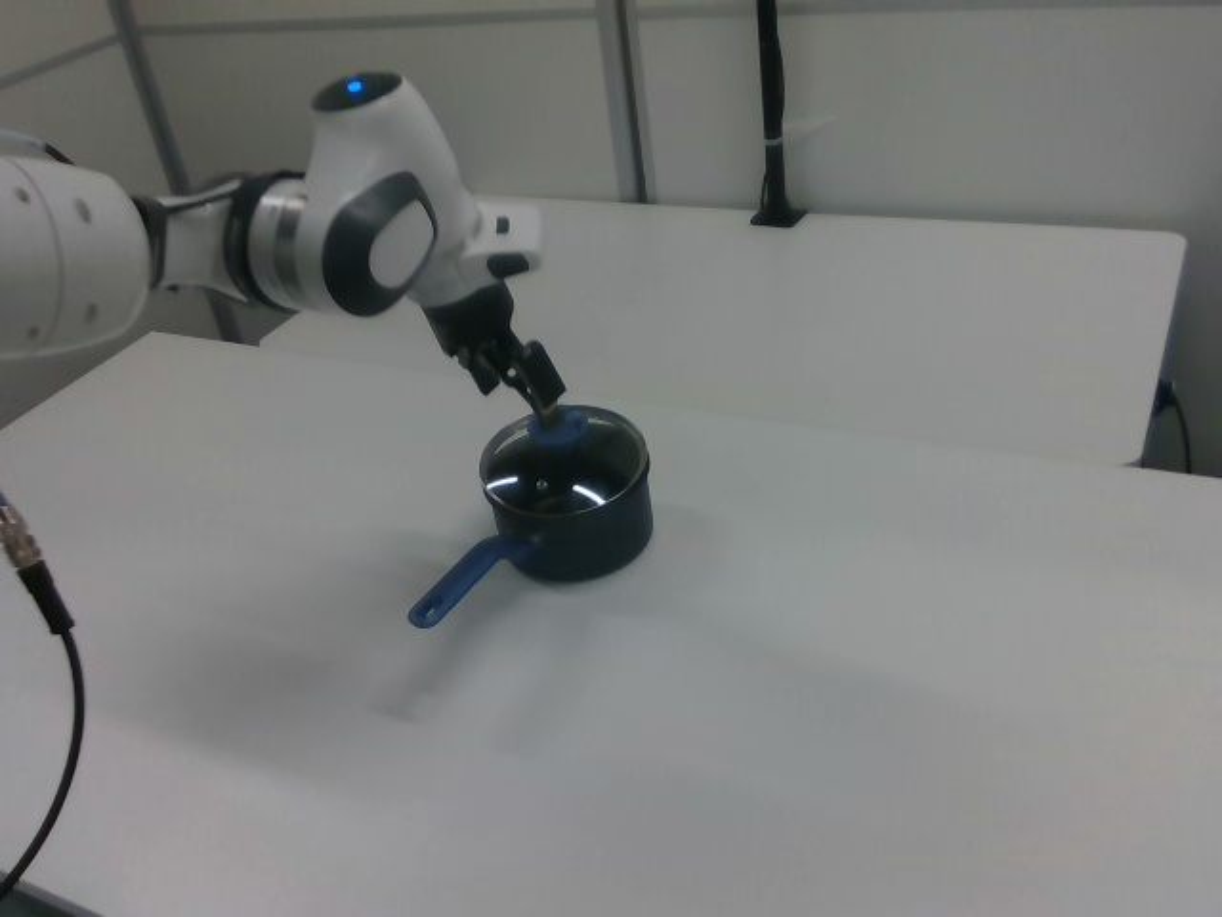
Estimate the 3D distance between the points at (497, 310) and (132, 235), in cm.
37.0
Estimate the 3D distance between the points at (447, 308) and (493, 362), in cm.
7.6
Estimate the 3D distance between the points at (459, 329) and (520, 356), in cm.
5.6
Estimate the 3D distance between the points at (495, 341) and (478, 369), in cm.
11.2
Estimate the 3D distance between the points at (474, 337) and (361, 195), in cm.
19.1
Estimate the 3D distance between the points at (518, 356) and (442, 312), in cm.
7.4
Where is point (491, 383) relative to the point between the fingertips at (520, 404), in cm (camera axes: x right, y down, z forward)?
-3.0, -2.1, 2.3
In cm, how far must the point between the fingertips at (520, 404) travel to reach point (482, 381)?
4.6
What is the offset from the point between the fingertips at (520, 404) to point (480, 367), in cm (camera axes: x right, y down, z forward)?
-3.9, -3.5, 0.5
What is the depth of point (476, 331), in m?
0.984
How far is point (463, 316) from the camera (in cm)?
97.1
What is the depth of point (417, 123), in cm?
85.8
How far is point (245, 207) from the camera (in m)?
0.855
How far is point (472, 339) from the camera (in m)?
0.989
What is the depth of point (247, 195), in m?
0.862
